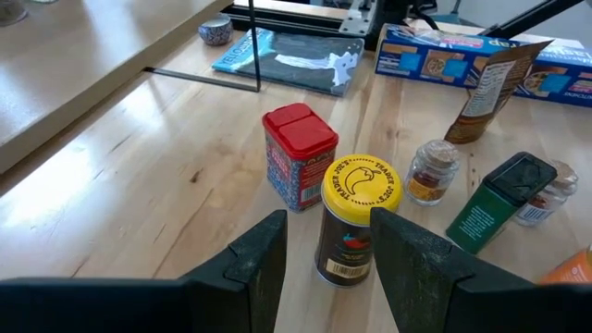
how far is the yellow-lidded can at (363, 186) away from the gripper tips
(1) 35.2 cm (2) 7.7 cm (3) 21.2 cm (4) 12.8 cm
(2)
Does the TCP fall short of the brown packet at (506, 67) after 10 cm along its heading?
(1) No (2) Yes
(2)
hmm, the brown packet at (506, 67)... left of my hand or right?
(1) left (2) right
(2)
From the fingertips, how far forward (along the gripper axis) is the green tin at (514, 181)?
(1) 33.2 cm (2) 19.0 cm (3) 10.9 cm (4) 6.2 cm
(3)
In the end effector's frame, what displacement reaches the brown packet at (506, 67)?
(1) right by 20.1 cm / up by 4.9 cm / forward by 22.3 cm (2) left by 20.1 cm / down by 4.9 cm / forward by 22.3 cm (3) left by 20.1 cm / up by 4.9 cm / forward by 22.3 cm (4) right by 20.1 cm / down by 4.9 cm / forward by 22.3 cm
(1)
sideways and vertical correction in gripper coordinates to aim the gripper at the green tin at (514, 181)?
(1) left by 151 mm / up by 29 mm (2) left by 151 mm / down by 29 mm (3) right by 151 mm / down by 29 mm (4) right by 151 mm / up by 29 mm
(3)
